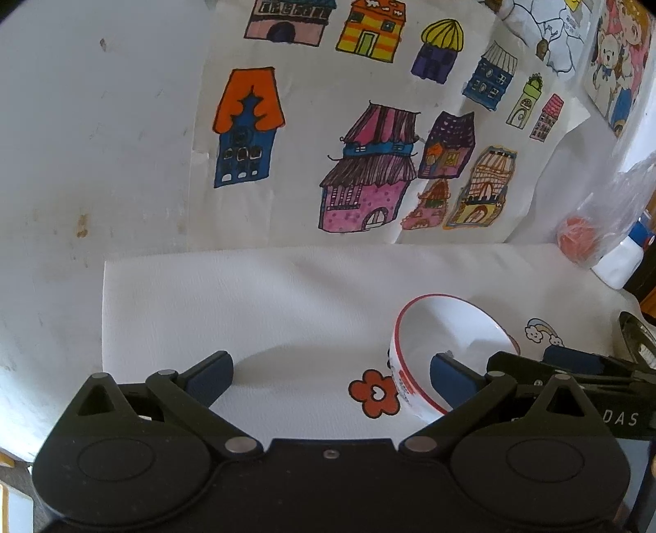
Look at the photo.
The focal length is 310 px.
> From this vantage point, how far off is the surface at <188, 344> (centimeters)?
about 15.9cm
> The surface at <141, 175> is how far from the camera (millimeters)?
about 159mm
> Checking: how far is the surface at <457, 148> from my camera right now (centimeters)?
about 23.2cm
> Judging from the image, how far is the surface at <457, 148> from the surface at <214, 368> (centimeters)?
about 24.7cm
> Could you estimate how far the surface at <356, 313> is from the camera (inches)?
about 8.2in
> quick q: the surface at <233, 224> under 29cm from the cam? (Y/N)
Y
